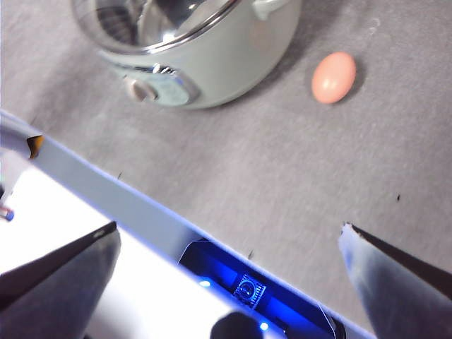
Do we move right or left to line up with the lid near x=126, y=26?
left

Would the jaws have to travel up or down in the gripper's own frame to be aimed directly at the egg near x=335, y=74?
up

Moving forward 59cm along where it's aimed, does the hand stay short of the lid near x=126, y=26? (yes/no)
no

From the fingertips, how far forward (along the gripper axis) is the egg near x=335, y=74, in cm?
about 23.5cm

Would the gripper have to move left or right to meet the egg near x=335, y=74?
right

